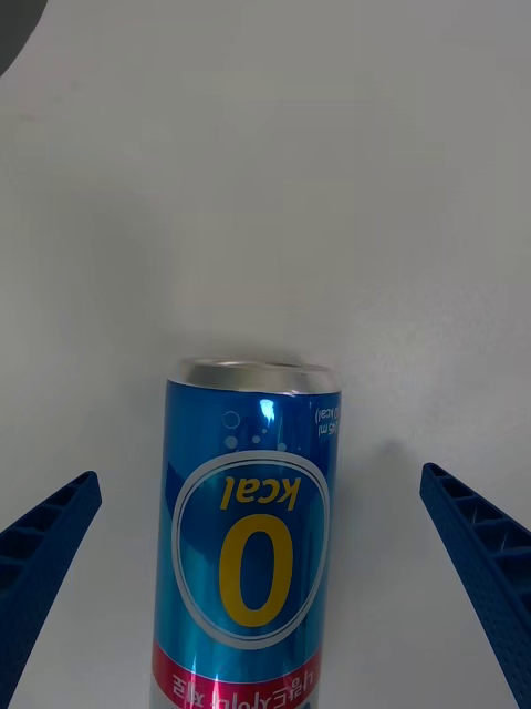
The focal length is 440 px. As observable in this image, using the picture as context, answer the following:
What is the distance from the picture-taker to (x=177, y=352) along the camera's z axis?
16.0cm

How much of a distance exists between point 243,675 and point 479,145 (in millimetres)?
182

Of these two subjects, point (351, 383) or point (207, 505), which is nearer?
point (207, 505)

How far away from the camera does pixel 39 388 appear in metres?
0.16

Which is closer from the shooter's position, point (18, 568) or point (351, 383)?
point (18, 568)

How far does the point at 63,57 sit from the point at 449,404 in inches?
7.55

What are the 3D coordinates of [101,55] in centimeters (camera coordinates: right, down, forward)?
(-6.1, -11.2, 16.1)

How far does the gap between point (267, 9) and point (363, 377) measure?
5.49 inches

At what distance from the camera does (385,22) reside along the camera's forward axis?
0.513 feet

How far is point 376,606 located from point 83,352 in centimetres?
14.2

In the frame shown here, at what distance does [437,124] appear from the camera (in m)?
0.15

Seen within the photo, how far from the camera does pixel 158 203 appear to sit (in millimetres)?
161

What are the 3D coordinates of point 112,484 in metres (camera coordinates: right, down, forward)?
(-0.057, 0.048, 0.162)

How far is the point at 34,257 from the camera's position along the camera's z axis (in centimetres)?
16.3

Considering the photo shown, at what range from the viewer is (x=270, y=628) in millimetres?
112

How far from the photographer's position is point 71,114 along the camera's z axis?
6.38 inches

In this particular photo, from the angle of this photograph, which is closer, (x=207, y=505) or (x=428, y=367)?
(x=207, y=505)

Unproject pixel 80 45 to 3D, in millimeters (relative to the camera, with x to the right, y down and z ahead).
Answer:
(-69, -116, 161)

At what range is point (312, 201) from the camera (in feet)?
0.52

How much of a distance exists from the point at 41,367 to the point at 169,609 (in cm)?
9.9

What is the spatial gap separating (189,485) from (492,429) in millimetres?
108
